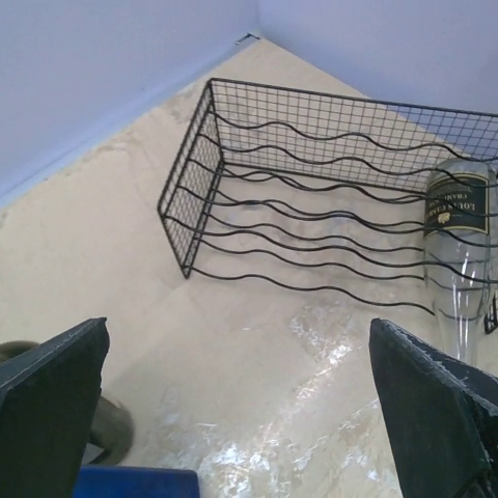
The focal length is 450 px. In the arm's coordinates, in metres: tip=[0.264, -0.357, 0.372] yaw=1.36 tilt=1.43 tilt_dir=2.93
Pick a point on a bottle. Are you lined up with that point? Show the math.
Bottle: at (459, 238)
Going straight down, the gripper lands at: (262, 472)
Gap right in the image ≈ 0.221 m
Gap up in the image ≈ 0.221 m
Image right, in the arm's axes = (cos(yaw), sin(yaw)) = (cos(1.36), sin(1.36)) = (0.209, 0.978)
Image up, in the arm's axes = (-sin(yaw), cos(yaw)) = (-0.978, 0.209)
Move = gap right · image right + gap up · image up = 0.221 · (0.209, 0.978) + 0.221 · (-0.978, 0.209) = (-0.170, 0.262) m
Target = tip + move = (0.264, -0.357) + (-0.170, 0.262) = (0.094, -0.095) m
Distance to move = √((-0.170)² + 0.262²) = 0.312 m
Lined up (within 0.02 m)? 0.312 ≥ 0.02, so no
